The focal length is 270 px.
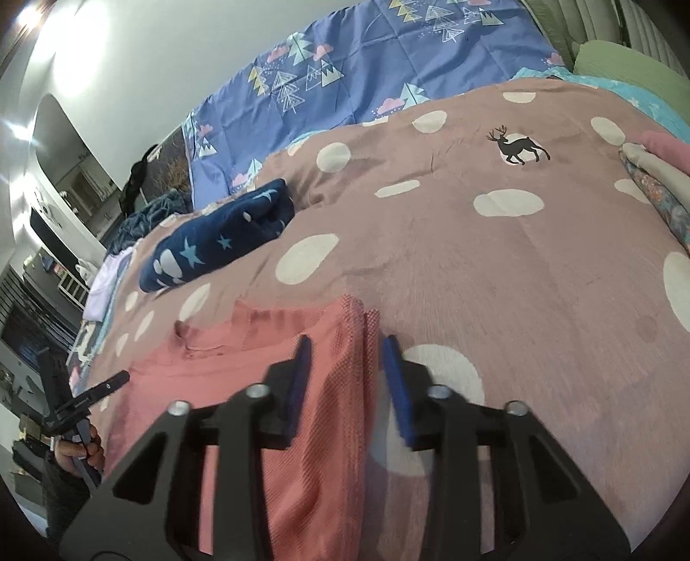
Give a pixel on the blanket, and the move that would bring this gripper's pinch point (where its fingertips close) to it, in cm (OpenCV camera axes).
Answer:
(496, 267), offset (9.2, -3.9, 1.4)

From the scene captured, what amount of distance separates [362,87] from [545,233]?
779 mm

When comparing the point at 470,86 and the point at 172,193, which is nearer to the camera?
the point at 470,86

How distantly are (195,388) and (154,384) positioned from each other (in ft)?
0.333

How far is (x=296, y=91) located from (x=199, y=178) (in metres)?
0.526

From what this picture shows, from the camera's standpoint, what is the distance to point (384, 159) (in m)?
0.433

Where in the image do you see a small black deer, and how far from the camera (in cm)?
(517, 149), 29.0 cm

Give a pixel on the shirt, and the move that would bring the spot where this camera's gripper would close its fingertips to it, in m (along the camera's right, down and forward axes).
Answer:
(241, 367), offset (-0.082, 0.037, 0.056)

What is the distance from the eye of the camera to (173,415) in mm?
60

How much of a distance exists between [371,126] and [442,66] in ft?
1.359

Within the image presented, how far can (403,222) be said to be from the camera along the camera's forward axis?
0.223 m

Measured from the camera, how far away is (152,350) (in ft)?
0.990

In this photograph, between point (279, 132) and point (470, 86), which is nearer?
point (470, 86)

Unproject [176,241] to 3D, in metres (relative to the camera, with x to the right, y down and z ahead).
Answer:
(-0.321, -0.058, 0.428)

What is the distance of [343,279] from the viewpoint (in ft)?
0.648

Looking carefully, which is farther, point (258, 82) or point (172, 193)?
point (172, 193)

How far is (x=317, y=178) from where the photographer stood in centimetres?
47.9

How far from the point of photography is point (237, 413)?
0.216ft

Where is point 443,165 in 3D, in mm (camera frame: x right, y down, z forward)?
(147, -160, 357)

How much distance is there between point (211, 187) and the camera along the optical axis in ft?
2.936
